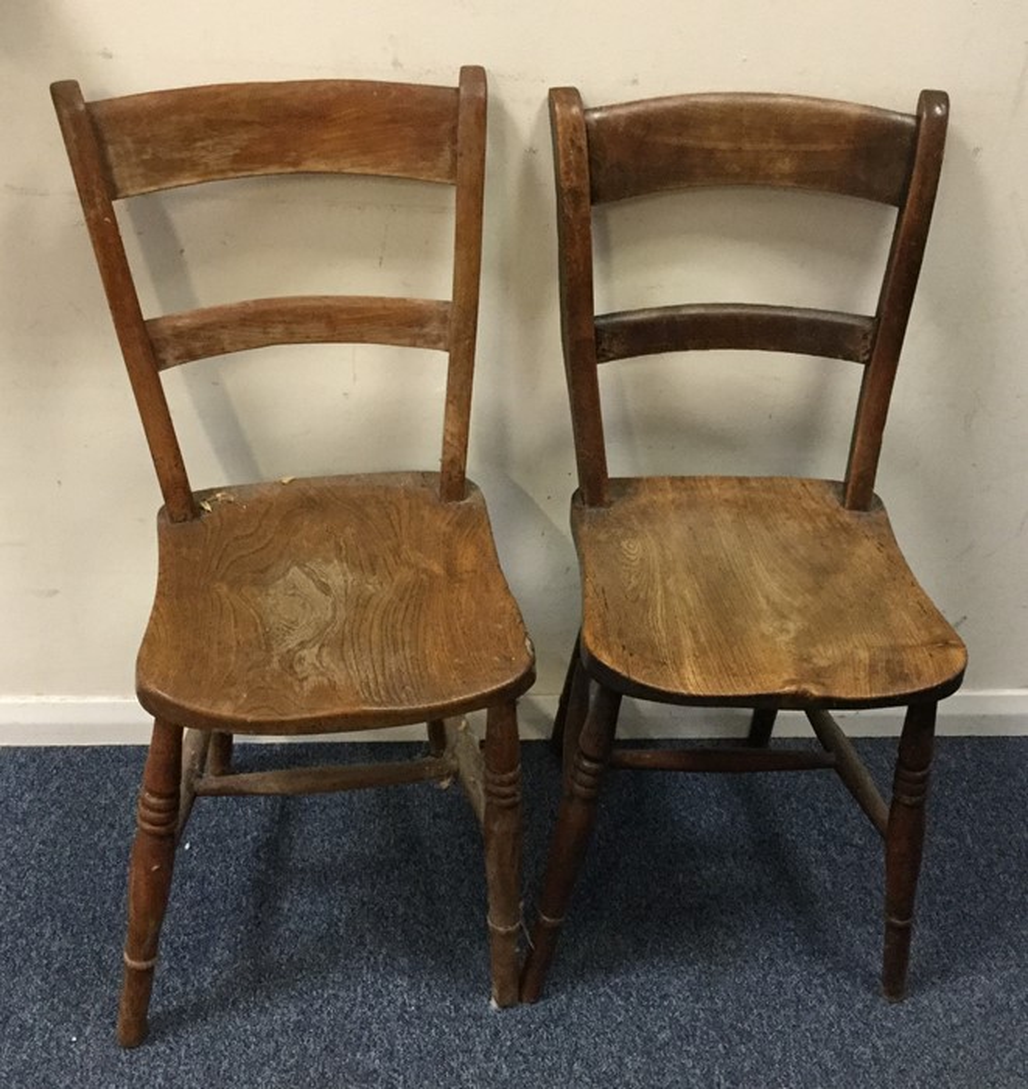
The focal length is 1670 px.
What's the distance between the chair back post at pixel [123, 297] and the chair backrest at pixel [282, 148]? 0.20 m
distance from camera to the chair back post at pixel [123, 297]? 1.56 m
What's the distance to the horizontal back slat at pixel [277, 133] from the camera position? 1.55 m
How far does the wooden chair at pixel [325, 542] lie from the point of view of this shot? 1.63 m
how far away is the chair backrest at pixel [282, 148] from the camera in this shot 1.56 m
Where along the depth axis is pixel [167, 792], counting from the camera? 1.54 m
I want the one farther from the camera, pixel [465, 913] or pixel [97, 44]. pixel [465, 913]
